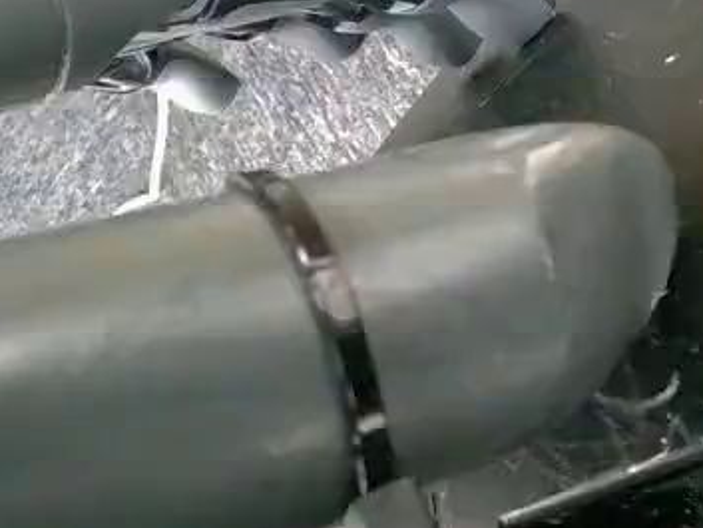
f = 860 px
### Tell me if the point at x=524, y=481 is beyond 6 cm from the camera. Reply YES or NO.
YES.

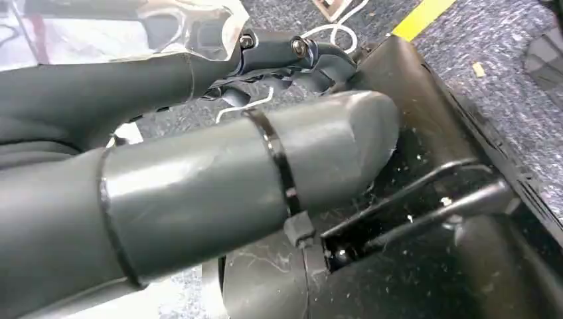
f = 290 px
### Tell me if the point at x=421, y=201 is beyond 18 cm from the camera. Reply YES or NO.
NO.

